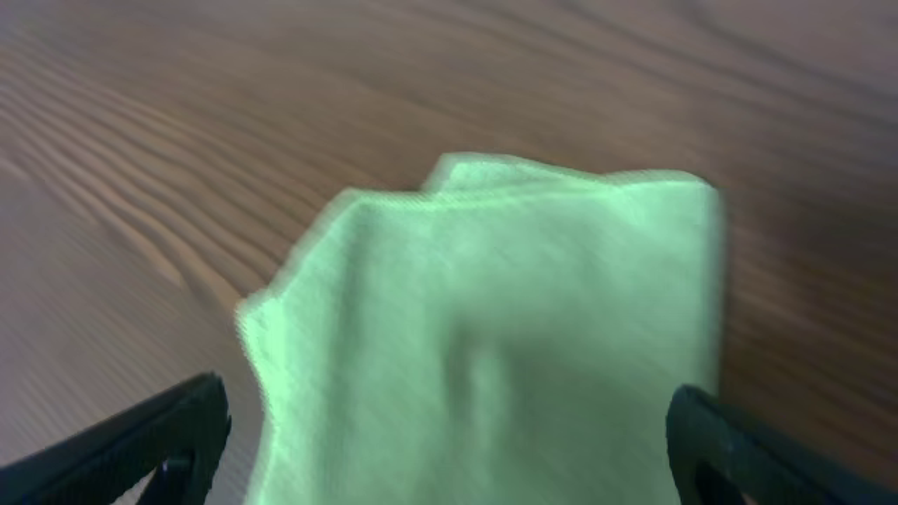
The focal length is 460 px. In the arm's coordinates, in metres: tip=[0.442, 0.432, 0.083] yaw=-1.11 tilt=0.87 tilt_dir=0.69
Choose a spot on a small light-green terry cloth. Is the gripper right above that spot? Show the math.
Small light-green terry cloth: pixel (479, 328)
Where the gripper would land: (503, 430)
Offset right in the picture ≈ -0.008 m
Offset up in the picture ≈ 0.038 m
Picture right, in the arm's axes = (cos(yaw), sin(yaw)) = (cos(-1.11), sin(-1.11)) = (0.445, -0.896)
Picture up, in the arm's axes = (-sin(yaw), cos(yaw)) = (0.896, 0.445)
Move = offset right × picture right + offset up × picture up = -0.008 × (0.445, -0.896) + 0.038 × (0.896, 0.445) = (0.030, 0.024) m
Target = tip + move = (0.442, 0.432) + (0.030, 0.024) = (0.472, 0.456) m
Length of the move = √(0.030² + 0.024²) = 0.038 m
Lined up (within 0.02 m)? 0.038 ≥ 0.02, so no
